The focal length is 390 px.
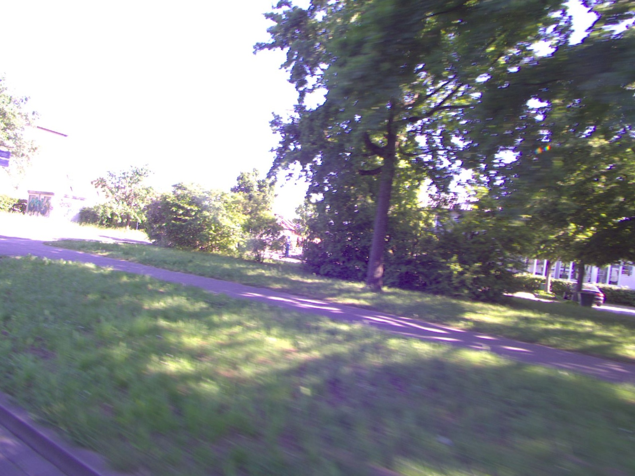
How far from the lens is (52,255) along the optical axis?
12510mm

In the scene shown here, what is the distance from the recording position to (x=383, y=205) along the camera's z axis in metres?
12.0

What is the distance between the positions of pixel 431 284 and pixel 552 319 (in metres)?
5.28

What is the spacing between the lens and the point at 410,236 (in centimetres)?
1552

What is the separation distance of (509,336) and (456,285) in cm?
635

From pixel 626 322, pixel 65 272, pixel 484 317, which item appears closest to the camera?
pixel 65 272

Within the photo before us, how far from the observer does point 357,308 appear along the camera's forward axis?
9.59 meters

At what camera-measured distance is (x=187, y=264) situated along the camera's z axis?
13.7m

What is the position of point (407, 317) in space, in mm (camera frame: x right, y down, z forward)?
(2044, 1752, 9045)

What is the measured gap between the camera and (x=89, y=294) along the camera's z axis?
6.58 meters

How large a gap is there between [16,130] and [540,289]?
44.1 m

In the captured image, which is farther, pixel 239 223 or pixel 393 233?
pixel 239 223

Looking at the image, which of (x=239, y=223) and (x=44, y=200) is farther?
(x=44, y=200)

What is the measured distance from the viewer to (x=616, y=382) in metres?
5.95

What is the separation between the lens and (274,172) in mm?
13591

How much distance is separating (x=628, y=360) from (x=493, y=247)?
8.21m

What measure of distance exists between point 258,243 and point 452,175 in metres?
10.7

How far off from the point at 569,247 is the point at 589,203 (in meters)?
1.80

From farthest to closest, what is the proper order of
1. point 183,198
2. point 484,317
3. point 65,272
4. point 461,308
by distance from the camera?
1. point 183,198
2. point 461,308
3. point 484,317
4. point 65,272

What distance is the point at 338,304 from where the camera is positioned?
9823 millimetres

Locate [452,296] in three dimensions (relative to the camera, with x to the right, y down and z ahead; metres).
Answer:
(4.86, 2.05, 14.49)

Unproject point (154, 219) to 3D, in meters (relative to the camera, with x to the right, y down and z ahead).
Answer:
(-9.38, -1.02, 21.99)

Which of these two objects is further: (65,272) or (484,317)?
(484,317)
